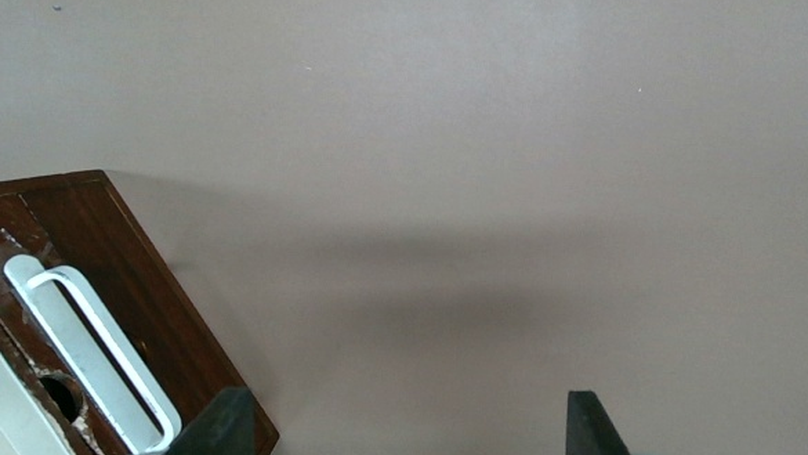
Q: Left or right of the claw is the handle?
A: left
Q: Is the handle still farther away than 10 centimeters along the line the tool tip is pointing?
A: yes
